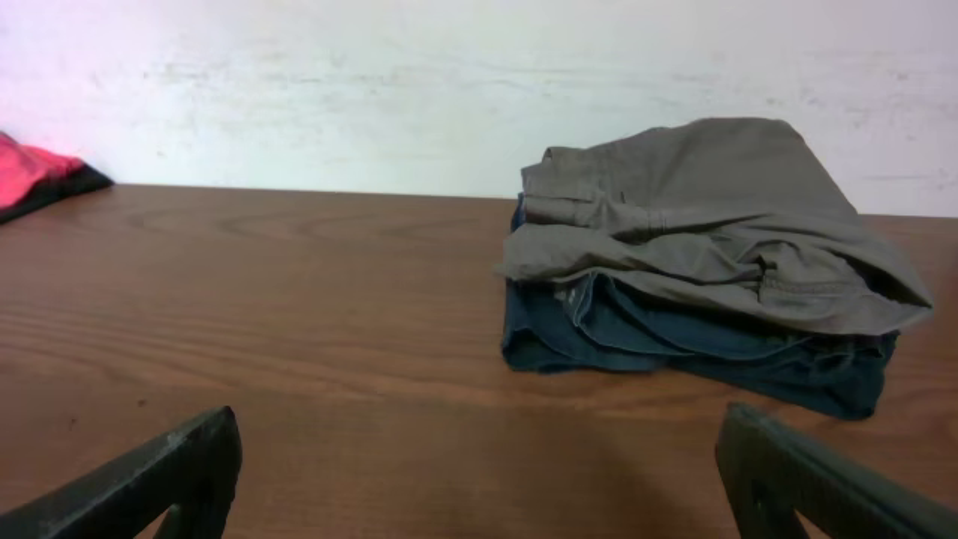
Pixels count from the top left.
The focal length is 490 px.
[request] how much further forward from the fingertips to the navy garment at (674,337)
(A) 20.4 centimetres
(B) 12.1 centimetres
(C) 7.1 centimetres
(D) 4.2 centimetres
[reply] (A)
[request] Please report the distance between the lens and the shorts at (704,217).
(A) 31.7 centimetres
(B) 17.7 centimetres
[reply] (A)
[request] Is the target, the navy garment at (674,337), left or right of where the fingers are?
(A) right
(B) left
[reply] (A)
[request] Is the gripper to the left of the shorts at (704,217) in the image?
(A) No
(B) Yes
[reply] (B)
